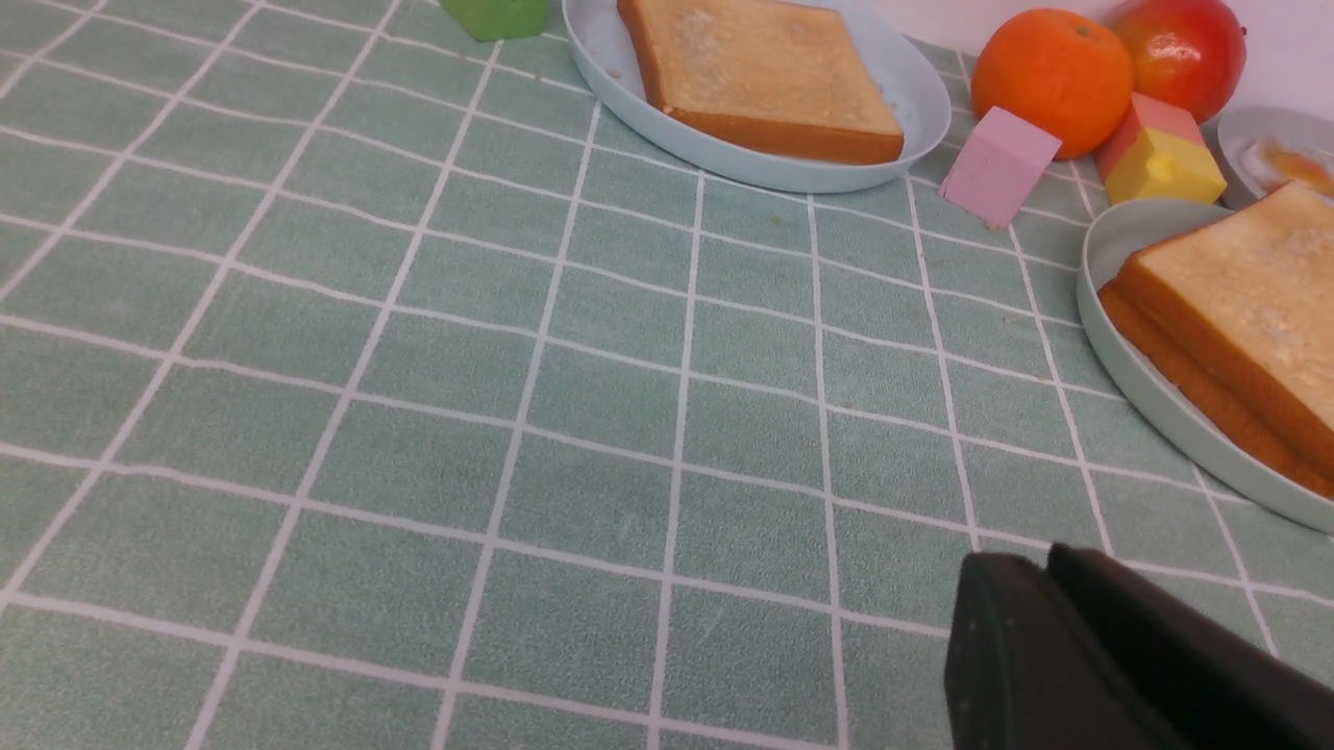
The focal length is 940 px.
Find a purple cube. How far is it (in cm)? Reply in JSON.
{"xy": [1007, 152], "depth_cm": 40.5}
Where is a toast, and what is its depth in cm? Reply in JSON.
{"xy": [752, 69], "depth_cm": 40.7}
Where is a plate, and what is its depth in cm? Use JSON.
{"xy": [905, 76], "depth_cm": 47.5}
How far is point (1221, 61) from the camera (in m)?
0.48
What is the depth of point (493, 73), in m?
0.41
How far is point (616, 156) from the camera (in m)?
0.39
